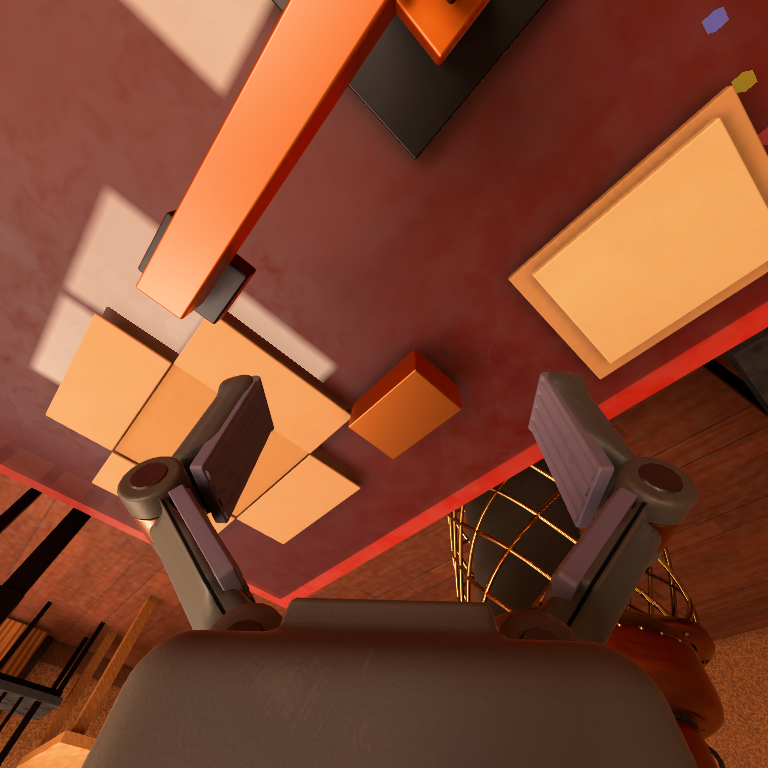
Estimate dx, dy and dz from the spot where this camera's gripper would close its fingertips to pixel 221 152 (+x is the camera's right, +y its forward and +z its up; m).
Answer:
(-0.086, 0.050, 0.122)

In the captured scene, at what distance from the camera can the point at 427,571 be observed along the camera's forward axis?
2007mm

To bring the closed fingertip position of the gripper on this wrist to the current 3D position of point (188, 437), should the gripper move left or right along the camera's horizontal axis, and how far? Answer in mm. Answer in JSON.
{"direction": "left", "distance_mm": 61}

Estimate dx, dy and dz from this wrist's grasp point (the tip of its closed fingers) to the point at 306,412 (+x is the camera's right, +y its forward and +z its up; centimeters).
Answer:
(-11.1, 37.2, -3.3)

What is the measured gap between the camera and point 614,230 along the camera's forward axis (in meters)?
0.354

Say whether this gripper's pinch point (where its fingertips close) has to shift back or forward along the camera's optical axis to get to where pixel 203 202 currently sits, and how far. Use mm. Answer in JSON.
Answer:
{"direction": "forward", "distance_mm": 64}

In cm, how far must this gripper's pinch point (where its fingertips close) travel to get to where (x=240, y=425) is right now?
5.4

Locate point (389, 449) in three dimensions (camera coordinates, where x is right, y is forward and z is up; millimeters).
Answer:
(7, 484, -85)

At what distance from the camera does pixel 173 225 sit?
8.16 inches

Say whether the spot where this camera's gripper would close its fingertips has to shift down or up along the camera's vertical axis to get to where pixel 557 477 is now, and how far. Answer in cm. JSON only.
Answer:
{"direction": "down", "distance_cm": 2.3}

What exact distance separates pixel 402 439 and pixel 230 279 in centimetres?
29.1

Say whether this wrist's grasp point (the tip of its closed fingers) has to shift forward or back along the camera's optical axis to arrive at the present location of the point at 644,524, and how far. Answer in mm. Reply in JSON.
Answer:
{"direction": "back", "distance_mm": 53}

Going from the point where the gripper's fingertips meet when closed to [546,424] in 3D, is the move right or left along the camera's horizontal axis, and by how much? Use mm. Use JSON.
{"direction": "right", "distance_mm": 48}

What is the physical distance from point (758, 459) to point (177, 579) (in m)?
2.036

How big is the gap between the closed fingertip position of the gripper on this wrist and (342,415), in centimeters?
37.8

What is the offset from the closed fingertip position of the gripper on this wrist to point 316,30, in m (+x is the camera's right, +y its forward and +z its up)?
(-0.034, 0.023, 0.157)

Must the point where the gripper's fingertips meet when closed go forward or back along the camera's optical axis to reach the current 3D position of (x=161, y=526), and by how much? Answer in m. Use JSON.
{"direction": "back", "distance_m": 0.047}

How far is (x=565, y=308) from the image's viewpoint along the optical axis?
0.399m

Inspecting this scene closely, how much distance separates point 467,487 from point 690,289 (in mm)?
385

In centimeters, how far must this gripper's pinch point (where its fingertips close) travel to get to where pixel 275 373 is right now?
37.0
